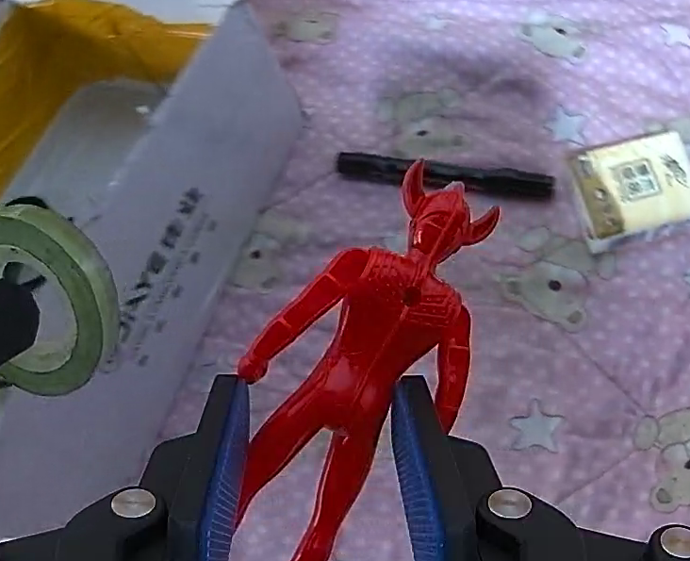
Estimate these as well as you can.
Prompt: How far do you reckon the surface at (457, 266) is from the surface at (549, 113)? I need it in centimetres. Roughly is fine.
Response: Around 12 cm, point to point.

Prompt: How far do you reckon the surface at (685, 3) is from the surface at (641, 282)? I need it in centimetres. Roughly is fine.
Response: Around 23 cm, point to point.

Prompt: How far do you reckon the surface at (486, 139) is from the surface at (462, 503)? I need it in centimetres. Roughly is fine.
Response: Around 30 cm, point to point.

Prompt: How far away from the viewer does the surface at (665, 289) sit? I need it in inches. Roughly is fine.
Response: Roughly 11 in from the viewpoint.

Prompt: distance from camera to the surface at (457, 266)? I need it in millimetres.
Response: 324 mm, roughly.

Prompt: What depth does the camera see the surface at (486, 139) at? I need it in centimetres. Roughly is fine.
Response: It's about 35 cm away.

